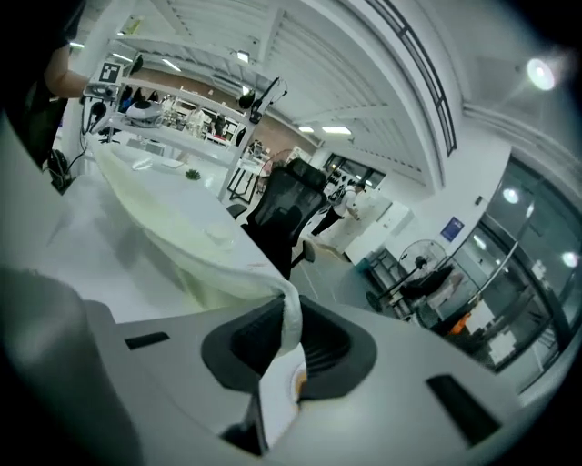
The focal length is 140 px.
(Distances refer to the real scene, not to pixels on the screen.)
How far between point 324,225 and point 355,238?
0.761m

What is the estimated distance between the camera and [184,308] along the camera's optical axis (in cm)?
22.3

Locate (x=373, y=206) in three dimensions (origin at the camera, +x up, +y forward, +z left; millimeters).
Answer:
(545, 2789, -1784)

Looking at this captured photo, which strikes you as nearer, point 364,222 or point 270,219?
point 270,219

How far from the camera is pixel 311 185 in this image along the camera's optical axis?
3.596 feet

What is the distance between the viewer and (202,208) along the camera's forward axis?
494mm

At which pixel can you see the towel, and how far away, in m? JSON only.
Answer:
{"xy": [173, 223], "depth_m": 0.359}

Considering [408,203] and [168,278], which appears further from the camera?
[408,203]

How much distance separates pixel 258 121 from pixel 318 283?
1.906m

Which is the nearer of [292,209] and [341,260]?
[292,209]

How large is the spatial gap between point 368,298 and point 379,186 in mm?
2661

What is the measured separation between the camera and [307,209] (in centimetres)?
112.5

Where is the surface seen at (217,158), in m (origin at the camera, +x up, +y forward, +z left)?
(0.621, 1.020, 0.655)

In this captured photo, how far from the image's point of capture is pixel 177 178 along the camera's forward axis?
1.775ft

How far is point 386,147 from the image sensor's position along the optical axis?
2.480 m

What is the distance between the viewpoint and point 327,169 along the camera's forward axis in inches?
196.83

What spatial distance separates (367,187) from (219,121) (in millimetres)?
4522

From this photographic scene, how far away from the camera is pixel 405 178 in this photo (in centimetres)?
254.4
